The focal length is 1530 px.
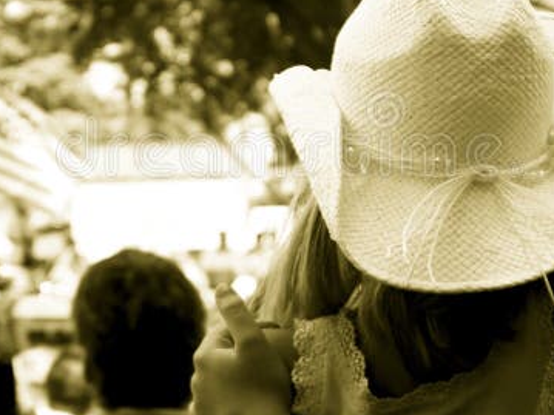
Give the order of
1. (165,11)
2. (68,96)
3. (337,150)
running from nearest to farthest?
(337,150) → (165,11) → (68,96)

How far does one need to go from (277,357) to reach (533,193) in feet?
1.12

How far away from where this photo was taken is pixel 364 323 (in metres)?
1.72

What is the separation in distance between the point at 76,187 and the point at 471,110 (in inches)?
562

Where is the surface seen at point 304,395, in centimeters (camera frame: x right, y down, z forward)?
(3, 21, 175)

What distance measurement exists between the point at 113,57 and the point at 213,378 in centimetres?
1296

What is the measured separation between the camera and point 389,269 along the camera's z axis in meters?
1.56

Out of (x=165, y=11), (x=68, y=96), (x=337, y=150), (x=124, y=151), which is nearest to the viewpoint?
(x=337, y=150)

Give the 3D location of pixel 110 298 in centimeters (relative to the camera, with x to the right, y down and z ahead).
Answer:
(-34, 18, 311)

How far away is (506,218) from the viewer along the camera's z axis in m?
1.62

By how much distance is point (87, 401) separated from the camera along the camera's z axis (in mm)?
4912

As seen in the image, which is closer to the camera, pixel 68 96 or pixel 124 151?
pixel 124 151

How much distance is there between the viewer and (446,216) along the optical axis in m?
1.61

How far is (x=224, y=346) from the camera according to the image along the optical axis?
1772 mm

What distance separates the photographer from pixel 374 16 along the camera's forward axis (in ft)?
5.54

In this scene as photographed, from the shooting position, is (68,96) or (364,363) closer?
(364,363)

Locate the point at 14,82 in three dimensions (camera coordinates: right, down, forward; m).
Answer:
(-4.39, -2.09, 25.64)

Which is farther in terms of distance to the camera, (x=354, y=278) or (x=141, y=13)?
(x=141, y=13)

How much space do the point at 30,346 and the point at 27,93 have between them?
25.1 meters

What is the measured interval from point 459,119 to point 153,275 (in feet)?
5.25

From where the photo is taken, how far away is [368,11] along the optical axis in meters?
1.71

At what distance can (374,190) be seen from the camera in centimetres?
164

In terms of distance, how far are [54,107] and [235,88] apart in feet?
76.4
